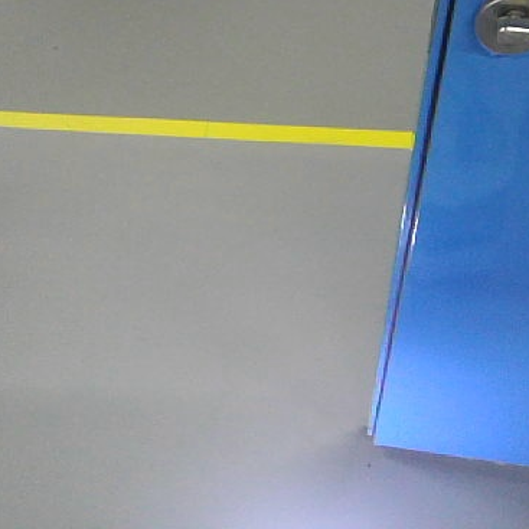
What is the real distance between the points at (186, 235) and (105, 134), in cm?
39.2
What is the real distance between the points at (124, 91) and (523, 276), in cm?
134.8
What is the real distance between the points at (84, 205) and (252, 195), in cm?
38.7
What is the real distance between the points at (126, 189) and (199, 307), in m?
0.367
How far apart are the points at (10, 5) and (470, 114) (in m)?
1.982
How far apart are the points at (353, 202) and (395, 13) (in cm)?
68.7
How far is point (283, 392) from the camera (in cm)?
133.1
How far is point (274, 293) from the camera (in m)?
1.471
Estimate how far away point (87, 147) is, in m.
1.726
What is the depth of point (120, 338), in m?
1.409
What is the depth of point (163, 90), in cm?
184.6
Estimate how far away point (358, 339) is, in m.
1.398
